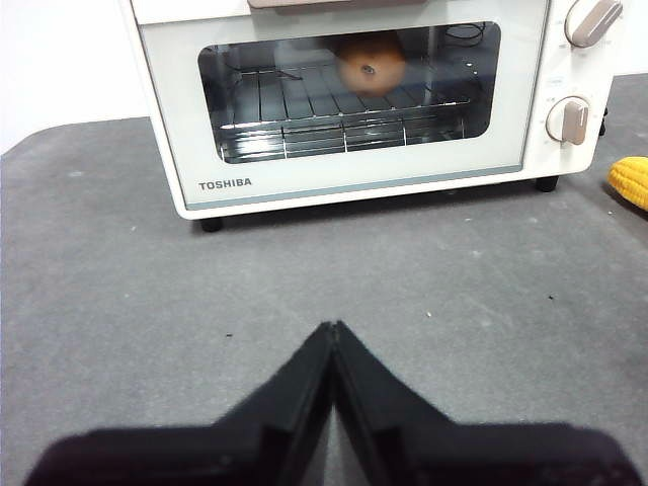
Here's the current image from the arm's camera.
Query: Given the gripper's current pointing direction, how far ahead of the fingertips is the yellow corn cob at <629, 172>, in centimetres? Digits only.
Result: 29.5
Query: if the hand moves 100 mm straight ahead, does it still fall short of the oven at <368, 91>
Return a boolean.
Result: True
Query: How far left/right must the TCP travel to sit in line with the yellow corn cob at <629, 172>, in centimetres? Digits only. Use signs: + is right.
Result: 25.9
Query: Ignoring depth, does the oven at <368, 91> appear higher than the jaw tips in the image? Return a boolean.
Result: True
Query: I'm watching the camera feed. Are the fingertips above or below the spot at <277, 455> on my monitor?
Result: Above
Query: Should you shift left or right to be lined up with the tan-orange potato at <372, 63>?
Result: right
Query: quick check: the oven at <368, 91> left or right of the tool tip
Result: right
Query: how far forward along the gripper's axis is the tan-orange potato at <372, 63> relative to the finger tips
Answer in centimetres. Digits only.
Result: 25.9
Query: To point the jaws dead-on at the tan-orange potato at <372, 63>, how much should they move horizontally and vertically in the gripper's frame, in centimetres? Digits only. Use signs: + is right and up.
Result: [2.9, 7.7]
